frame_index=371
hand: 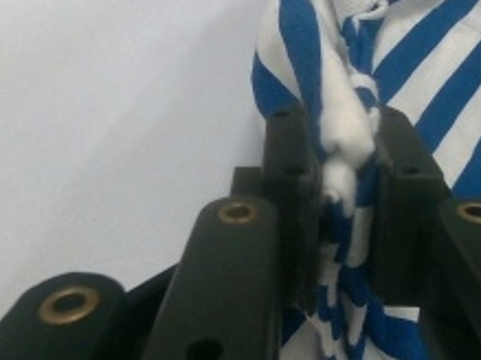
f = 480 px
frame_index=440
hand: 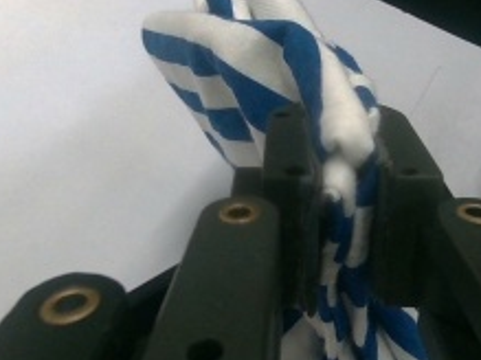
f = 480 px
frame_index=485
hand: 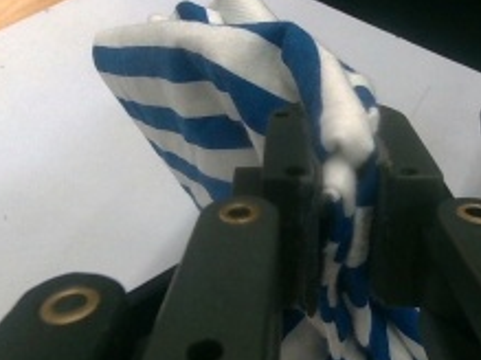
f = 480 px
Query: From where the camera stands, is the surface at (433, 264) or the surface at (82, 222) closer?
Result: surface at (433, 264)
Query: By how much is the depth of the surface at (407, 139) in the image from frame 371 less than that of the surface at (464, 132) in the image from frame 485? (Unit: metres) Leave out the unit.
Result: 0.273
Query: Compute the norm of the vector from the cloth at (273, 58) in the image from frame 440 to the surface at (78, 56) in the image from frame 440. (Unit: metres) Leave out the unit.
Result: 0.233
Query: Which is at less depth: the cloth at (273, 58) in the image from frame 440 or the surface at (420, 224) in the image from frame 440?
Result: surface at (420, 224) in the image from frame 440
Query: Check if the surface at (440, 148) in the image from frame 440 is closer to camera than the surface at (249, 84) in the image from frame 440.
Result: No
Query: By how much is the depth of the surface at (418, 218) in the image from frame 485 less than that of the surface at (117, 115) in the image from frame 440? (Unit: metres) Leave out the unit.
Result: 0.206
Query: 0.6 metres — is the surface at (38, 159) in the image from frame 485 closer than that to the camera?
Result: Yes
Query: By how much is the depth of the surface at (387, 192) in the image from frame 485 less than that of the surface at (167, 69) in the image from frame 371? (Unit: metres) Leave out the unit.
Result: 0.091
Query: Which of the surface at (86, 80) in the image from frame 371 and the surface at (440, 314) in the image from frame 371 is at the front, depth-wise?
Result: surface at (440, 314) in the image from frame 371
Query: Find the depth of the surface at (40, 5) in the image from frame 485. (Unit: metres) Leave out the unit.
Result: 0.448
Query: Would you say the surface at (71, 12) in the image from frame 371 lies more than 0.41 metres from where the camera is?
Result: No
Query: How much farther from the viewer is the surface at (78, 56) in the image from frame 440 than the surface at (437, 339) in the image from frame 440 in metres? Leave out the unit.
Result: 0.240
